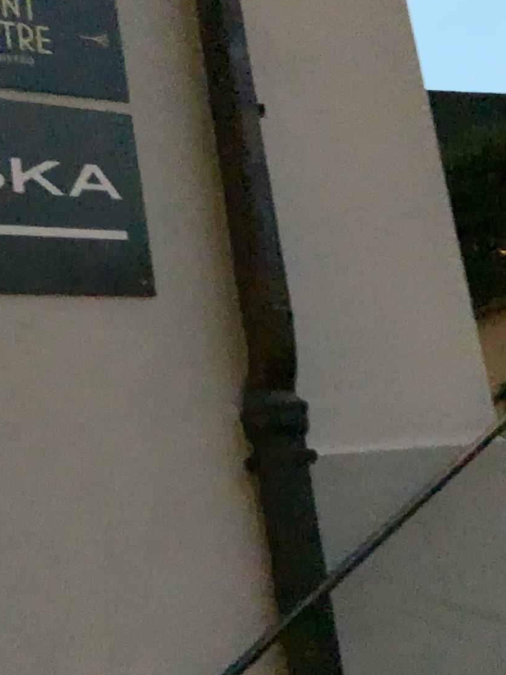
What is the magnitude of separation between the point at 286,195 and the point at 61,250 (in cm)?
56

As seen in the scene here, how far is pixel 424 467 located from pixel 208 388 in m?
0.51

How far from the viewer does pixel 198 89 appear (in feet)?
7.05

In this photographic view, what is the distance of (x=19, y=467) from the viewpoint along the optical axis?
1715mm

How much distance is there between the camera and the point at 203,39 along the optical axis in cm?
218

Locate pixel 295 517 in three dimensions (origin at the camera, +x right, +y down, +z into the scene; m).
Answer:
(0.08, 0.34, 1.85)

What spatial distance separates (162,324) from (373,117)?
81 cm

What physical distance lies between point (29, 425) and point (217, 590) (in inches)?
18.5

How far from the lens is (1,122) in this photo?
74.9 inches

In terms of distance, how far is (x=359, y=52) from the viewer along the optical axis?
242 centimetres

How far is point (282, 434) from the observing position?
6.35ft

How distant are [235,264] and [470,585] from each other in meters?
0.83

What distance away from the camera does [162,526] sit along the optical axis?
181cm

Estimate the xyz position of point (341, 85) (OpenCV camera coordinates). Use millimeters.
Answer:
(209, -596, 2362)

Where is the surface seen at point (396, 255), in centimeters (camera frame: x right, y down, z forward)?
(33, -19, 228)

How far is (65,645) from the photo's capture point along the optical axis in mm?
1663

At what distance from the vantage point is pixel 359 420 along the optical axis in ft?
6.85

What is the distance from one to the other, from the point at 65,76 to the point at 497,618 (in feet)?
4.70
